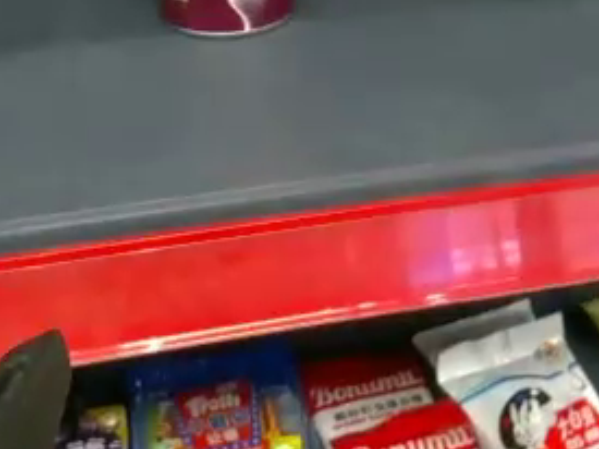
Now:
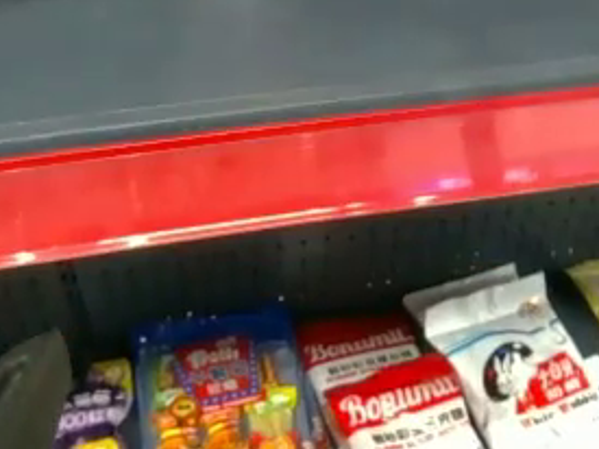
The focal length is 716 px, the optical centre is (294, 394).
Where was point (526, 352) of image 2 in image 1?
[544, 398]
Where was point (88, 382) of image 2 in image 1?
[81, 430]
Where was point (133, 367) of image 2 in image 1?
[129, 414]
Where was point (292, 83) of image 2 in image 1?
[308, 166]
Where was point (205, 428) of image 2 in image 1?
out of view
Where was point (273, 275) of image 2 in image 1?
hidden
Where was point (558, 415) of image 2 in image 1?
out of view
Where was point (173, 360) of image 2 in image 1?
[171, 408]
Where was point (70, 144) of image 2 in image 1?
[51, 245]
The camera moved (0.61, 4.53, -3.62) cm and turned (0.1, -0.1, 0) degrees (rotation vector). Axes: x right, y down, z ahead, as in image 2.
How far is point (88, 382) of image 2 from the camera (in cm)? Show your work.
Match in image 1: (81, 430)
Lens distortion: small
With the camera's turn undone = (81, 430) rotated by (-0.1, 0.1, 0) degrees = (82, 431)
Parallax in y = 431 - 382 = 49 px
Pixels from centre = 431 - 394 = 37 px
Depth = (focal length * move down - pixels from centre * move ahead) / parallax = (716 * 4.53 - 37 * (-3.62)) / 49 = (3243.48 - (-133.94)) / 49 = 3377.42 / 49 = 68.9 cm
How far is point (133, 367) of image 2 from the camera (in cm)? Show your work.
Match in image 1: (129, 414)
Lens distortion: small
With the camera's turn undone = (129, 414) rotated by (-0.1, 0.1, 0) degrees = (130, 415)
Parallax in y = 415 - 367 = 48 px
Pixels from centre = 415 - 394 = 21 px
Depth = (focal length * move down - pixels from centre * move ahead) / parallax = (716 * 4.53 - 21 * (-3.62)) / 48 = (3243.48 - (-76.02)) / 48 = 3319.5 / 48 = 69.2 cm
